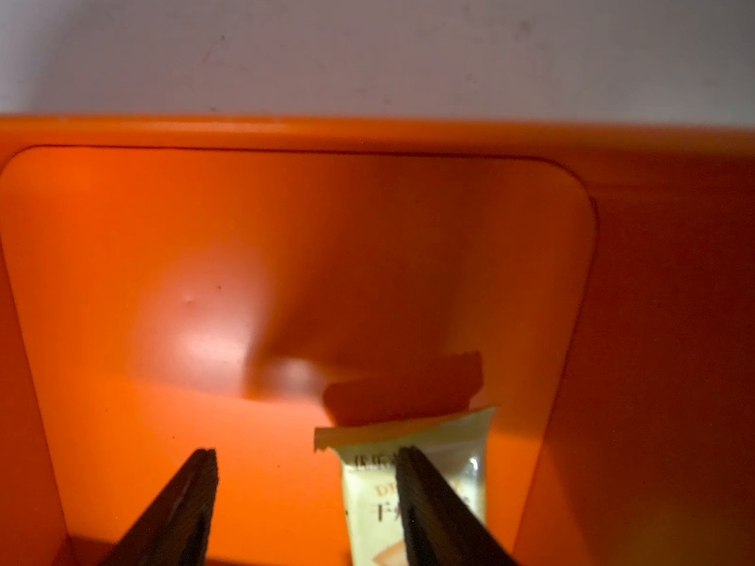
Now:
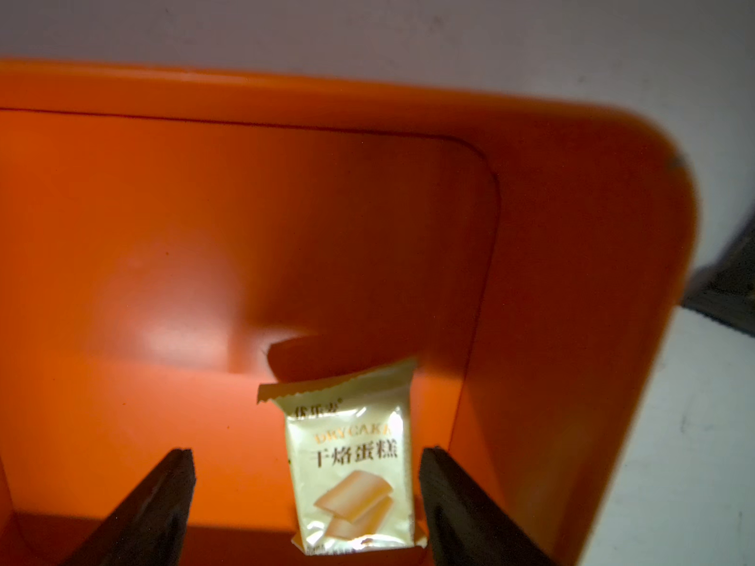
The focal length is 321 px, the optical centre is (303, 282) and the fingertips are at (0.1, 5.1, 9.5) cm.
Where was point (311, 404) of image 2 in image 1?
[371, 453]
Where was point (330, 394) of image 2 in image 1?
[393, 444]
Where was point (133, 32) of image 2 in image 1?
[188, 63]
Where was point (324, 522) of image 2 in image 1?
out of view
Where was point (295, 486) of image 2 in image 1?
[352, 539]
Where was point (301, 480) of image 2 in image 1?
[359, 534]
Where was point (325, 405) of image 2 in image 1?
[387, 455]
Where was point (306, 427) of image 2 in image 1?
[366, 478]
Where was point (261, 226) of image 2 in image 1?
[312, 256]
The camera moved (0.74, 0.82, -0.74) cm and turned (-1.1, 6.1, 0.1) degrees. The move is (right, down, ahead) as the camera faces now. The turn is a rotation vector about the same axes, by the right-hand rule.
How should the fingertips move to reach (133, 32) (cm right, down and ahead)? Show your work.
Same point in image 1: (188, 63)
Lens distortion: small, but non-square pixels can throw off triangulation
Estimated depth: about 9.3 cm
Right of the camera: about -4.9 cm
Down from the camera: about -6.8 cm
From the fingertips = (right, down, depth) - fingertips = (-4.9, -6.8, 9.3) - (0.1, 5.1, 9.5) = (-5.0, -11.9, -0.2) cm
Between the fingers? no
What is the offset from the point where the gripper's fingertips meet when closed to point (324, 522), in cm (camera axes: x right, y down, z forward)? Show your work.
Same point in image 1: out of view, so can't triangulate
Estimated depth: about 11.8 cm
Right of the camera: about 0.8 cm
Down from the camera: about 8.3 cm
From the fingertips = (right, down, depth) - fingertips = (0.8, 8.3, 11.8) - (0.1, 5.1, 9.5) = (0.7, 3.2, 2.3) cm
Between the fingers? no
